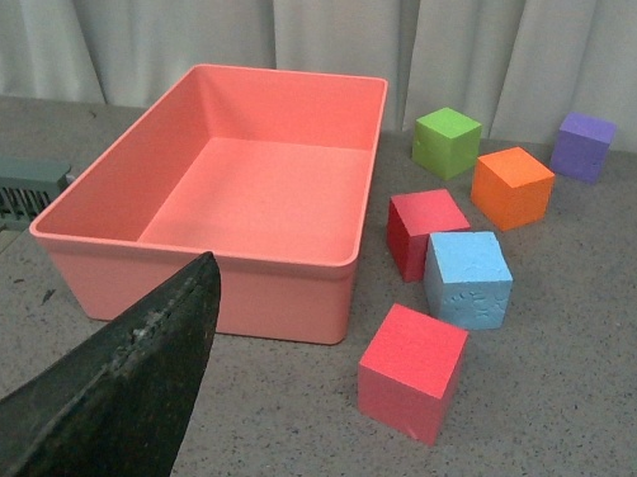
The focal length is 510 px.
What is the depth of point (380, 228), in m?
0.546
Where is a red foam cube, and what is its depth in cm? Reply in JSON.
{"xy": [409, 374], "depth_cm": 33.0}
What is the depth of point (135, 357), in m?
0.070
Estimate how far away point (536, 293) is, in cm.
47.9
